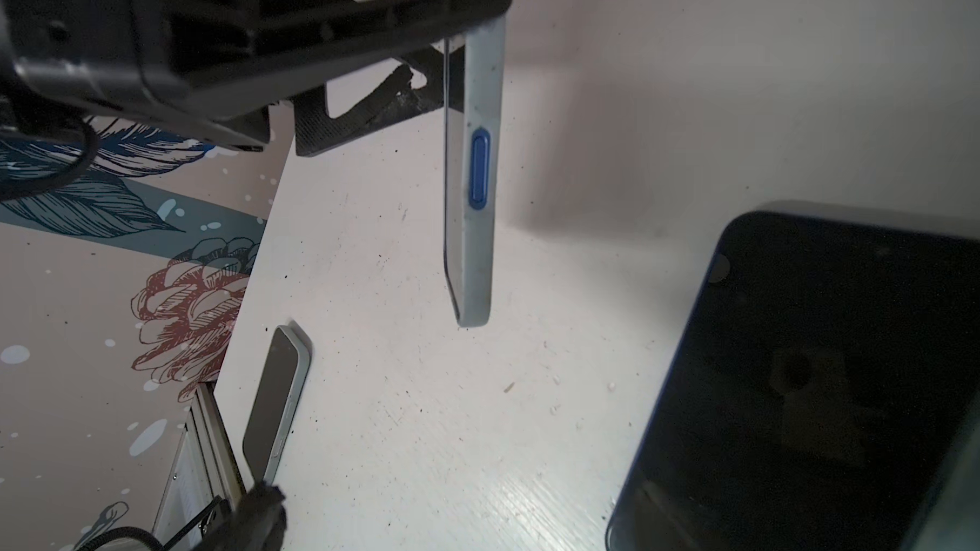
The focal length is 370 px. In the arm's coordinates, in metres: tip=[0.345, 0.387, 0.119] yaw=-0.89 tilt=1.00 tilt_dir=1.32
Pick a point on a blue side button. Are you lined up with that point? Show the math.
Blue side button: at (481, 137)
Where the gripper would land if it went straight down: (606, 459)
Offset right in the image: about 0.017 m, after correcting for the viewing angle (in raw pixels, the point is left of the landing spot)
Offset up in the image: about 0.091 m
Image right, in the arm's axes = (cos(yaw), sin(yaw)) = (cos(-0.89), sin(-0.89)) = (0.629, -0.777)
Image up, in the arm's axes = (-sin(yaw), cos(yaw)) = (0.777, 0.629)
Move = offset right * image right + offset up * image up = 0.017 * (0.629, -0.777) + 0.091 * (0.777, 0.629) = (0.081, 0.044) m
New position = tip + move = (0.345, 0.387) + (0.081, 0.044) = (0.426, 0.431) m
Length of the move = sqrt(0.081^2 + 0.044^2) = 0.092 m
Lined up (within 0.02 m)? 0.092 >= 0.02, so no
